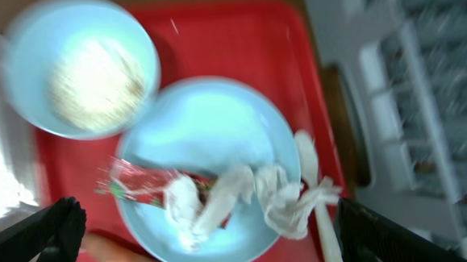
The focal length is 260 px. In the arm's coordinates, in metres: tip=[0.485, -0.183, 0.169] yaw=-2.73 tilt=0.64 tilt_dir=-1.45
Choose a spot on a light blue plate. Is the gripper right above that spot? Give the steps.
Light blue plate: pixel (211, 127)
Spot straight below the gripper: (173, 179)
Offset right in the picture ≈ 0.041 m
Offset up in the picture ≈ 0.052 m
Picture right, in the arm's axes = (cos(yaw), sin(yaw)) = (cos(-2.73), sin(-2.73)) = (-0.916, -0.400)
Picture up, in the arm's axes = (-sin(yaw), cos(yaw)) = (0.400, -0.916)
Move = offset right × picture right + offset up × picture up = 0.041 × (-0.916, -0.400) + 0.052 × (0.400, -0.916) = (-0.017, -0.064) m
Target = tip + move = (0.485, -0.183) + (-0.017, -0.064) = (0.468, -0.247) m
Length of the move = √((-0.017)² + (-0.064)²) = 0.066 m
Lined up (within 0.02 m)? 0.066 ≥ 0.02, so no
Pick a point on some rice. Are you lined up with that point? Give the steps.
Rice: pixel (97, 81)
Spot straight below the gripper: (173, 179)
Offset right in the picture ≈ -0.075 m
Offset up in the picture ≈ 0.091 m
Picture right, in the arm's axes = (cos(yaw), sin(yaw)) = (cos(-2.73), sin(-2.73)) = (-0.916, -0.400)
Picture up, in the arm's axes = (-sin(yaw), cos(yaw)) = (0.400, -0.916)
Move = offset right × picture right + offset up × picture up = -0.075 × (-0.916, -0.400) + 0.091 × (0.400, -0.916) = (0.105, -0.053) m
Target = tip + move = (0.485, -0.183) + (0.105, -0.053) = (0.590, -0.236) m
Length of the move = √(0.105² + (-0.053)²) = 0.118 m
Lined up (within 0.02 m)? 0.118 ≥ 0.02, so no
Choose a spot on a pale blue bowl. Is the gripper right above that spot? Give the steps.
Pale blue bowl: pixel (69, 18)
Spot straight below the gripper: (173, 179)
Offset right in the picture ≈ -0.096 m
Offset up in the picture ≈ 0.140 m
Picture right, in the arm's axes = (cos(yaw), sin(yaw)) = (cos(-2.73), sin(-2.73)) = (-0.916, -0.400)
Picture up, in the arm's axes = (-sin(yaw), cos(yaw)) = (0.400, -0.916)
Move = offset right × picture right + offset up × picture up = -0.096 × (-0.916, -0.400) + 0.140 × (0.400, -0.916) = (0.144, -0.090) m
Target = tip + move = (0.485, -0.183) + (0.144, -0.090) = (0.629, -0.273) m
Length of the move = √(0.144² + (-0.090)²) = 0.170 m
Lined up (within 0.02 m)? 0.170 ≥ 0.02, so no
